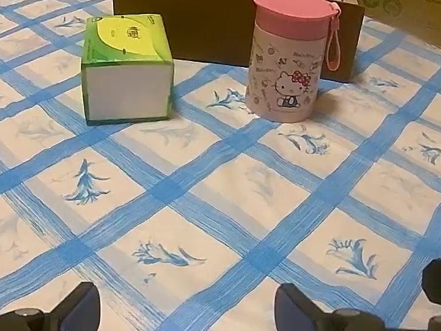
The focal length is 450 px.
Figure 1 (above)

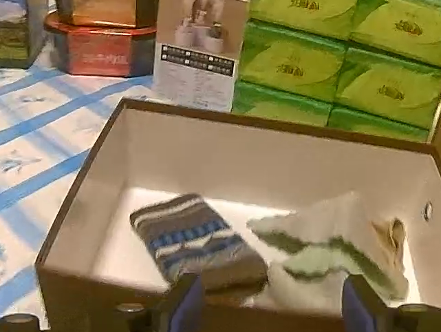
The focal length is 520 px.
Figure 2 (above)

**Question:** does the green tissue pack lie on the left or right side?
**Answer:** right

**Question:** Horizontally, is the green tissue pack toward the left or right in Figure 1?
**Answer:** left

